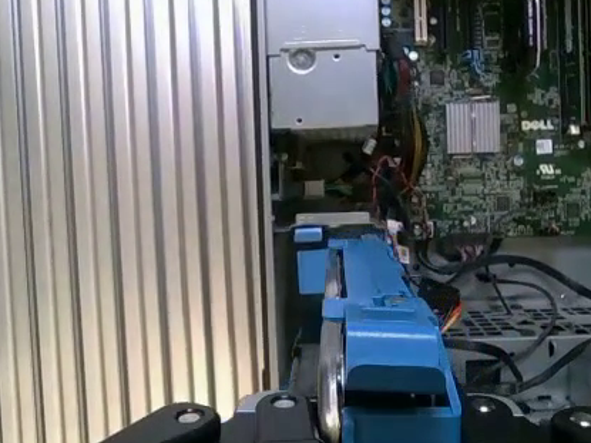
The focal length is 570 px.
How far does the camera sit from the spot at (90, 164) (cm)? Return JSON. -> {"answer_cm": 52.2}
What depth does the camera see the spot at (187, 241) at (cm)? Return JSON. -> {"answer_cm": 51.8}
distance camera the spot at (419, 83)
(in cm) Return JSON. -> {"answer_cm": 46.4}
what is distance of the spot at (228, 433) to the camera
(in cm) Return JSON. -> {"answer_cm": 10.8}
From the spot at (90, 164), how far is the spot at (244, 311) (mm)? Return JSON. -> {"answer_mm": 194}
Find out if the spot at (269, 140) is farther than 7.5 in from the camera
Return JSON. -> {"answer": true}
